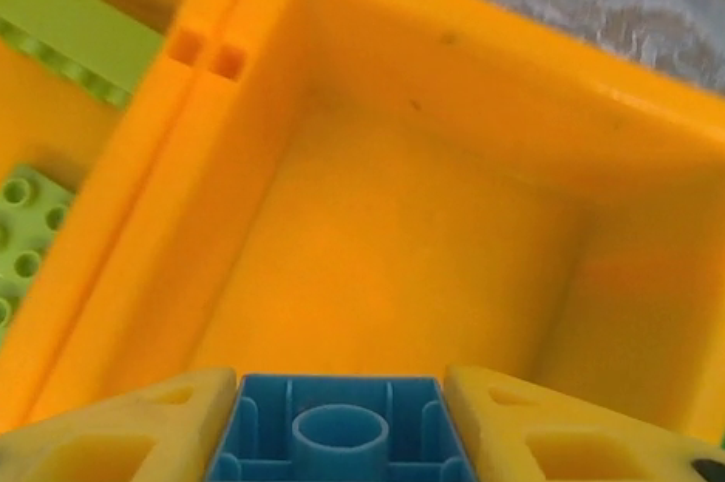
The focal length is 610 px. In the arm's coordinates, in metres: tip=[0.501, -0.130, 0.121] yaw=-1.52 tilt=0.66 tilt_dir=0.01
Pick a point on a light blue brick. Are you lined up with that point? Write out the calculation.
Light blue brick: at (339, 428)
Going straight down, the gripper lands at: (339, 402)
Offset right in the picture ≈ -0.001 m
Offset up in the picture ≈ -0.002 m
Picture right, in the arm's axes = (cos(yaw), sin(yaw)) = (cos(-1.52), sin(-1.52)) = (0.051, -0.999)
Picture up, in the arm's axes = (-sin(yaw), cos(yaw)) = (0.999, 0.051)
Move = offset right · picture right + offset up · picture up = -0.001 · (0.051, -0.999) + (-0.002) · (0.999, 0.051) = (-0.002, 0.001) m
Goal = tip + move = (0.501, -0.130) + (-0.002, 0.001) = (0.499, -0.129) m
Length of the move = √((-0.002)² + 0.001²) = 0.002 m
Lined up (within 0.02 m)? 0.002 < 0.02, so yes
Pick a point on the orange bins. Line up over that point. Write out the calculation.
Orange bins: at (509, 34)
Going straight down, the gripper lands at: (339, 402)
Offset right in the picture ≈ 0.036 m
Offset up in the picture ≈ 0.069 m
Picture right, in the arm's axes = (cos(yaw), sin(yaw)) = (cos(-1.52), sin(-1.52)) = (0.051, -0.999)
Picture up, in the arm's axes = (-sin(yaw), cos(yaw)) = (0.999, 0.051)
Move = offset right · picture right + offset up · picture up = 0.036 · (0.051, -0.999) + 0.069 · (0.999, 0.051) = (0.071, -0.032) m
Goal = tip + move = (0.501, -0.130) + (0.071, -0.032) = (0.572, -0.162) m
Length of the move = √(0.071² + (-0.032)²) = 0.078 m
Lined up before moving (within 0.02 m)? 0.078 ≥ 0.02, so no
